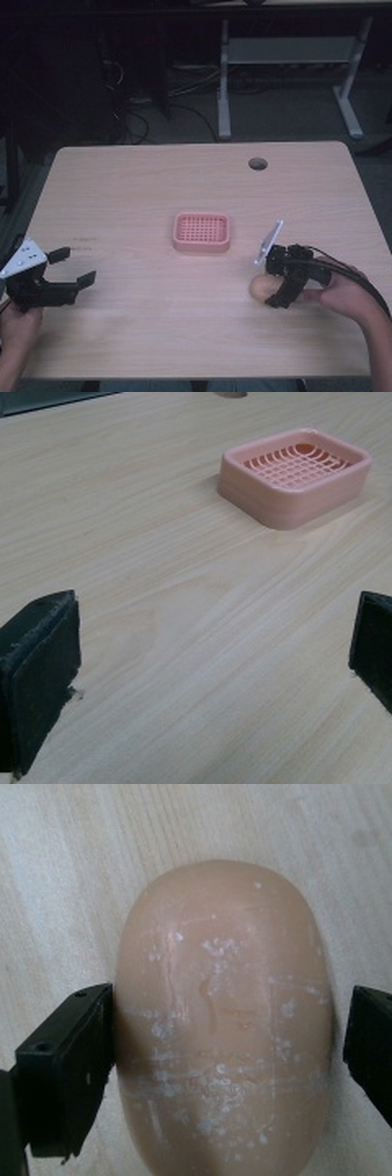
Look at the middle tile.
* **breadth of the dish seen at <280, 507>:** 132 mm
